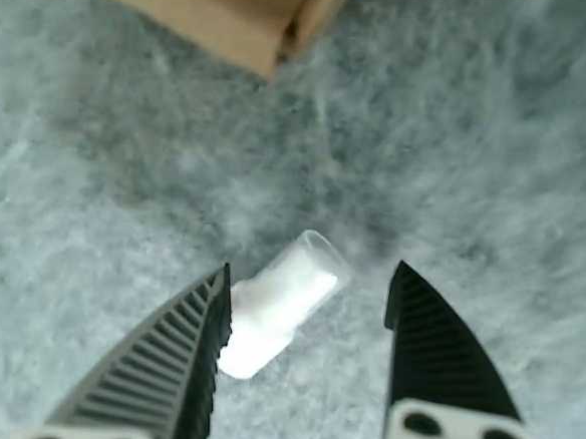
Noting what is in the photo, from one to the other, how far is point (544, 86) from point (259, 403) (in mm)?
123

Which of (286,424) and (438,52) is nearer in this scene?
(438,52)

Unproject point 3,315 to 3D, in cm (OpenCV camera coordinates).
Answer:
(-8.8, 2.9, 13.6)

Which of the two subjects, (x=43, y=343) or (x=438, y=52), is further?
(x=43, y=343)

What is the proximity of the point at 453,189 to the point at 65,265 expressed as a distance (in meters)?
0.110

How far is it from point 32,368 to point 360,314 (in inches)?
4.18

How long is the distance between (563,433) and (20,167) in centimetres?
19.0

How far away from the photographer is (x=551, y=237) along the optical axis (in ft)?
0.418

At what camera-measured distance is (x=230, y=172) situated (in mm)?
119

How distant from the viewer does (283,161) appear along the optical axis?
11.8cm

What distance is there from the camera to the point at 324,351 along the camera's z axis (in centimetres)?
14.1

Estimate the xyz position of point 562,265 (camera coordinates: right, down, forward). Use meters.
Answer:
(0.077, 0.013, 0.131)

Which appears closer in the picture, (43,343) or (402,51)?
(402,51)

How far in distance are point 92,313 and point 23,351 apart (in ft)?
0.093

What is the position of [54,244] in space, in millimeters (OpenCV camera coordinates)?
(-67, 7, 127)

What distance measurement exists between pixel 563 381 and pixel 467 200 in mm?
74

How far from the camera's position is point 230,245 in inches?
5.00

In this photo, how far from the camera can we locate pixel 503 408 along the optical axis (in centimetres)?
8.1

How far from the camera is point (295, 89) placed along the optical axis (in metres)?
0.111

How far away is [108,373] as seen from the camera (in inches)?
3.46

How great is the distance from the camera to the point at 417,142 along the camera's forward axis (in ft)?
0.382
